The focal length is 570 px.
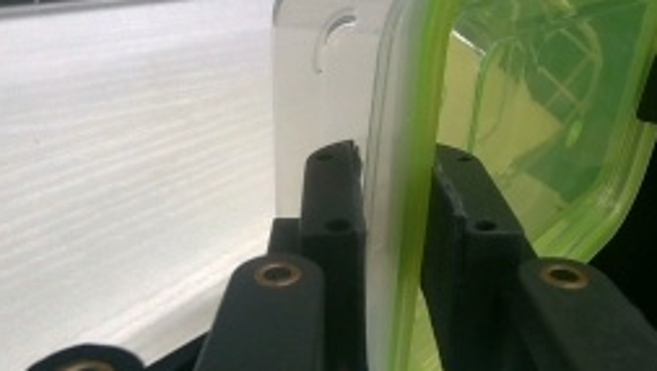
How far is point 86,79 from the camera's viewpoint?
469 millimetres

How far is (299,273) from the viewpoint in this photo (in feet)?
0.249

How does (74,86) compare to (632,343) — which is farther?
(74,86)

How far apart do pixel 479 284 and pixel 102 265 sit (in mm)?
328

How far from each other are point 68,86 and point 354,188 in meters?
0.421

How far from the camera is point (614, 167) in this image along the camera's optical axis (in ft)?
0.664

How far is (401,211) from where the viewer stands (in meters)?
0.097

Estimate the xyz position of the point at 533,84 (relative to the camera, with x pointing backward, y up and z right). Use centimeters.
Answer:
(-18.3, 3.3, 6.7)

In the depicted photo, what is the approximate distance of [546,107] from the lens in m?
0.189

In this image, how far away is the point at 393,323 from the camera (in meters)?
0.102

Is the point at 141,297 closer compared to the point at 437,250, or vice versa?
the point at 437,250

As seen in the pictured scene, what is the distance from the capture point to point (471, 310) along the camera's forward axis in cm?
8.2

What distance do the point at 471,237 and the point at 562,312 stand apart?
1.7 centimetres

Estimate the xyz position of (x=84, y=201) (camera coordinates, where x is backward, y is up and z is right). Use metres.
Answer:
(-0.388, -0.011, -0.165)

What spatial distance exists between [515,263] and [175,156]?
400 millimetres

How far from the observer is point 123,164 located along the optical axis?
1.385 feet

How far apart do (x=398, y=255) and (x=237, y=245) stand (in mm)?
329

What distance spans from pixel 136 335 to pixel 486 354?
300mm

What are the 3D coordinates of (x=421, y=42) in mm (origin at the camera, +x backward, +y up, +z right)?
(-90, 23, 15)

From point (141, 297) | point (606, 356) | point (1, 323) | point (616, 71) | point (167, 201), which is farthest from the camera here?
point (167, 201)

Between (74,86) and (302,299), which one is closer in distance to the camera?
(302,299)

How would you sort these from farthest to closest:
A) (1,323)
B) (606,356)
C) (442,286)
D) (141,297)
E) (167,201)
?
(167,201) → (141,297) → (1,323) → (442,286) → (606,356)

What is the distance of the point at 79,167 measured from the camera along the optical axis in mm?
404
